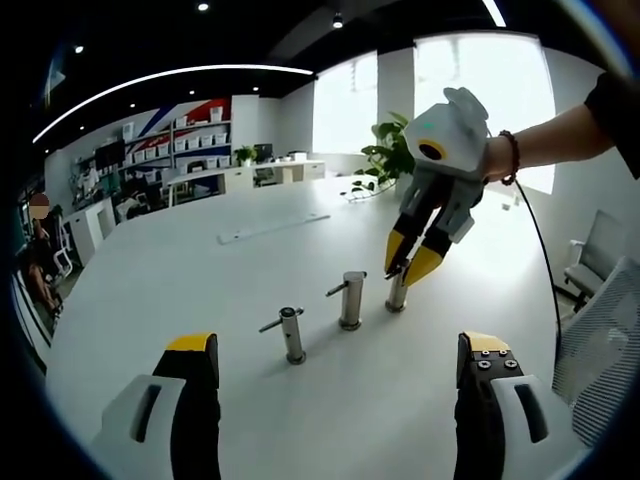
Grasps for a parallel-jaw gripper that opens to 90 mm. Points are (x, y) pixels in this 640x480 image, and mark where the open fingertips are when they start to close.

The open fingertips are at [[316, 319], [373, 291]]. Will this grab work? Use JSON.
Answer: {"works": true}

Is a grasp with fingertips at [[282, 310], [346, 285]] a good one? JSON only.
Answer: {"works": false, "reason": "slips"}

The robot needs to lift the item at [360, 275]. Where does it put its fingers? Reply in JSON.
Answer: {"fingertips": [[330, 287], [368, 319]]}

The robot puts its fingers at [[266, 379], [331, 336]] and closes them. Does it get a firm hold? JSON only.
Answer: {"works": false, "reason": "slips"}

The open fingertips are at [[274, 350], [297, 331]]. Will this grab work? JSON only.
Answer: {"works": false, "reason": "too_narrow"}

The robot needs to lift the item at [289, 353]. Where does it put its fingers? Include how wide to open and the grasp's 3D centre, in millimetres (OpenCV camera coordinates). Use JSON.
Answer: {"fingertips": [[254, 366], [313, 317]], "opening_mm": 73, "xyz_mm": [-39, 81, 161]}

